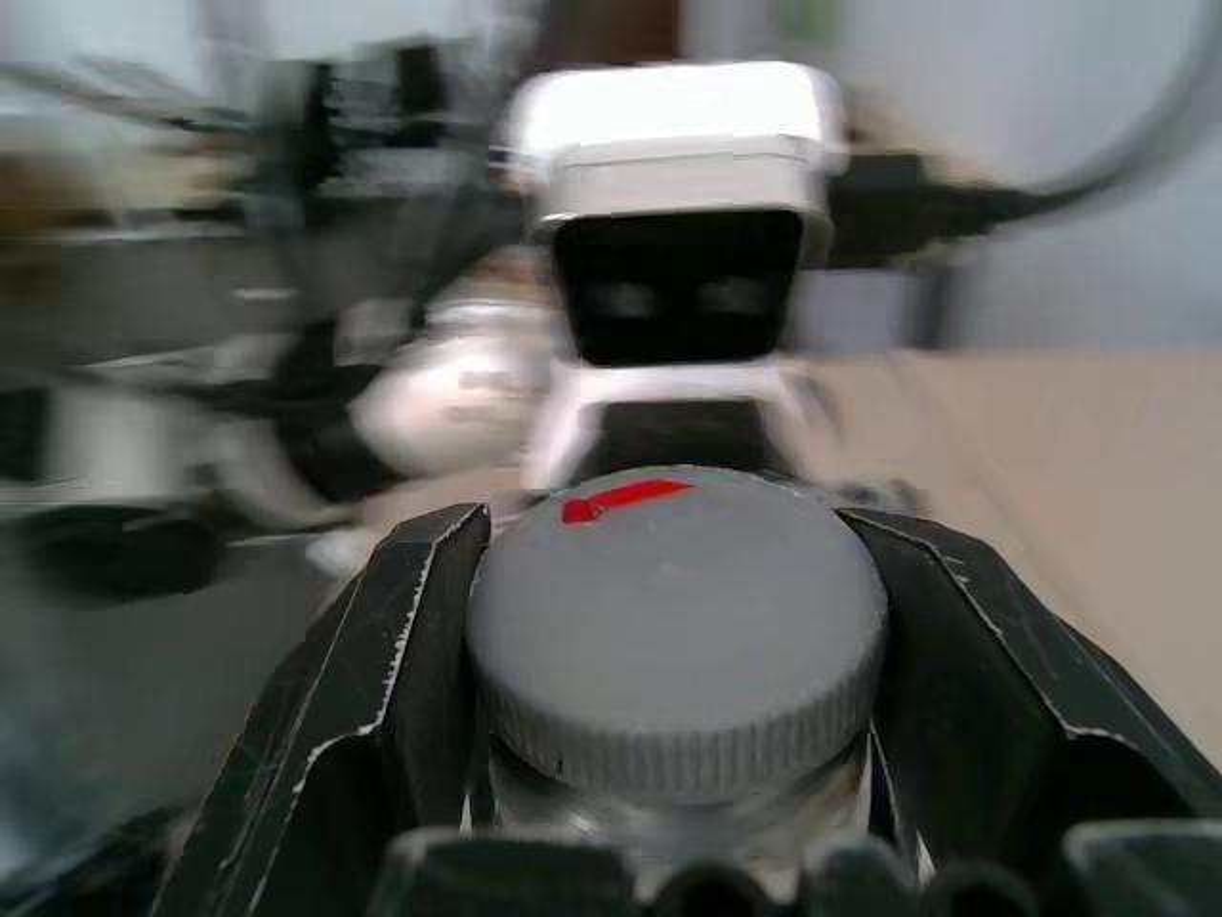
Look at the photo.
For the lid at column 676, row 625 to reach the location of the red strip at column 587, row 507, what distances along the camera's left/right, up/down and forward/back are needed? (Unit: millimetres) Answer: 10 mm to the left, 11 mm up and 19 mm forward
Is the measured width of the lid at column 676, row 625 below 20 mm? (yes/no) Answer: No
